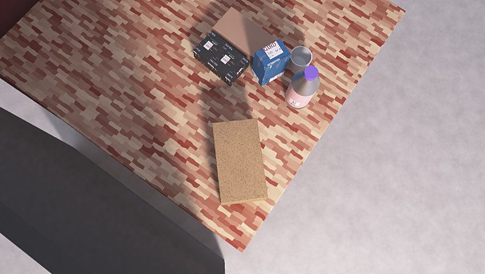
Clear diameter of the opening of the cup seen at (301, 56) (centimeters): 5 centimeters
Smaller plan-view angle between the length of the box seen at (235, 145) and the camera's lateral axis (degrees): 83 deg
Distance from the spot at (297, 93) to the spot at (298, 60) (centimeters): 16 centimeters
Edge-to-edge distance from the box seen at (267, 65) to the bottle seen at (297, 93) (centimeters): 4 centimeters
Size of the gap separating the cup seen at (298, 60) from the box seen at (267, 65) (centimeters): 2 centimeters
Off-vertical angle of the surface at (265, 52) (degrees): 90 deg
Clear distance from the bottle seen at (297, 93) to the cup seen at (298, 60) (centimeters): 4 centimeters
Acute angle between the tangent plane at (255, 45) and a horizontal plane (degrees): 0 deg
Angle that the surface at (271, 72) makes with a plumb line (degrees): 0 deg
